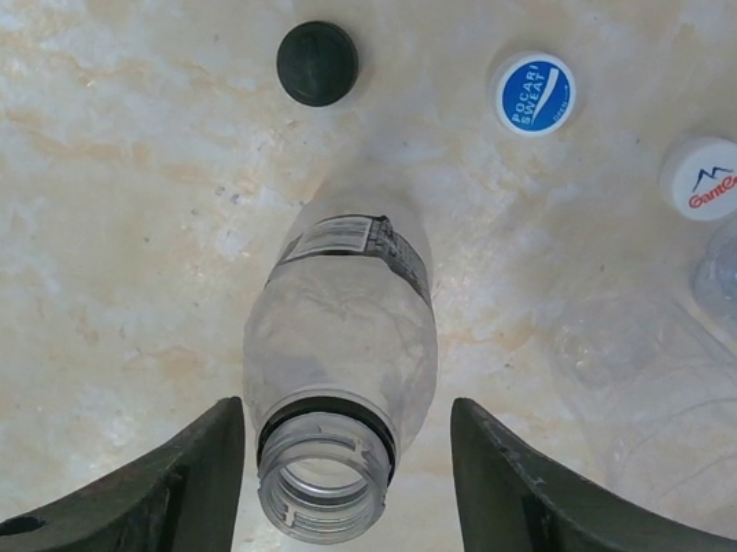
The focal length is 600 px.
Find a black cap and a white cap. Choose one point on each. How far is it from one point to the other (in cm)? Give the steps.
Black cap: pixel (317, 62), depth ≈ 21.5 cm
White cap: pixel (707, 177), depth ≈ 22.8 cm
Gap in the image plane ≈ 15.5 cm
Depth gap = 22.8 − 21.5 = 1.3 cm
Distance = √(gap in the image plane² + depth gap²) = √(15.5² + 1.3²) = 15.6 cm
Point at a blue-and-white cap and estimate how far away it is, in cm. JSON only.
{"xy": [535, 95], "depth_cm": 21.5}
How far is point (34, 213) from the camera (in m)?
0.256
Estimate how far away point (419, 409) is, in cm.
15.4
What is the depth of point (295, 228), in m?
0.254
